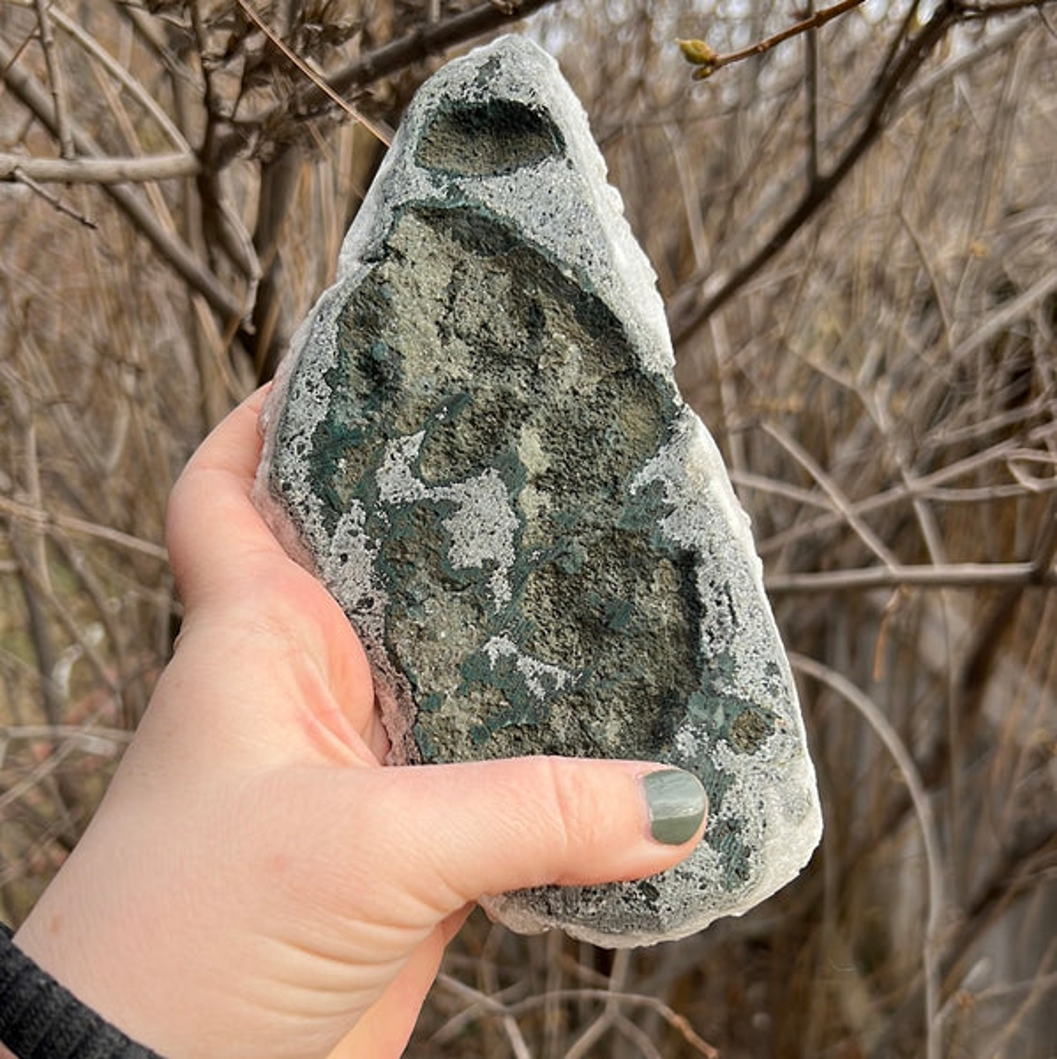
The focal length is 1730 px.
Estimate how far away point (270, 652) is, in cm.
29.2
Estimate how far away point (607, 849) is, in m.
0.282
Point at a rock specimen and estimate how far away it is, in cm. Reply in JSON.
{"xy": [539, 496], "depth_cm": 31.4}
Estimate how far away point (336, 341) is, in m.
0.316
